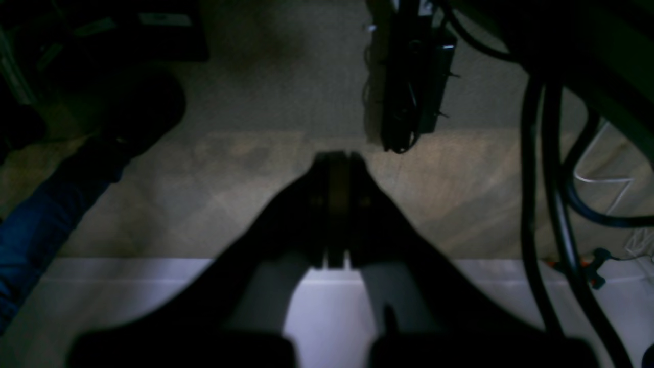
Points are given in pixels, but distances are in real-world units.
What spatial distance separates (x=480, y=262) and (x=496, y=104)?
64.5 cm

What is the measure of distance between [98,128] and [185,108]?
8.99 inches

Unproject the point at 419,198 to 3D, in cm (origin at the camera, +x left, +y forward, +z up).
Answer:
(-24.3, 77.6, -3.2)

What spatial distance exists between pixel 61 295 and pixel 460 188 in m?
1.315

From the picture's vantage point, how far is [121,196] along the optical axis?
78.6 centimetres

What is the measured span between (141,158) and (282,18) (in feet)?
1.642

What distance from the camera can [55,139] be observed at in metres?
0.656

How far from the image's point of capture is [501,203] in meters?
0.785

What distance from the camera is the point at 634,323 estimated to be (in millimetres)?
871

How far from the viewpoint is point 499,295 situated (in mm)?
934

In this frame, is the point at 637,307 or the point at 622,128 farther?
the point at 637,307

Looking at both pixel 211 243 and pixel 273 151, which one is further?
pixel 211 243

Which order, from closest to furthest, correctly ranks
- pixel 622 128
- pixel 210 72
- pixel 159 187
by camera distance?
pixel 622 128 < pixel 210 72 < pixel 159 187

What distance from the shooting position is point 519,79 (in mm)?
544

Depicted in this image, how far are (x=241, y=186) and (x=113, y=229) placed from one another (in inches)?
20.11

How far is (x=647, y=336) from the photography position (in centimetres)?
84.8

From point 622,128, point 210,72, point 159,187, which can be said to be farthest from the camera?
point 159,187

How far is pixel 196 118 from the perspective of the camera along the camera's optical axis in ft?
2.009

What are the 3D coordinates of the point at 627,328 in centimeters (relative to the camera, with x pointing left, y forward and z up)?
(-93.9, 86.1, -45.2)

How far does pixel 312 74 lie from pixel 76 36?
1.371 ft

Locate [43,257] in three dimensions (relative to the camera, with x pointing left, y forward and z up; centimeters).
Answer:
(48.1, 45.3, -11.9)

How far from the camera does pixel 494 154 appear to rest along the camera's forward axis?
2.197 feet
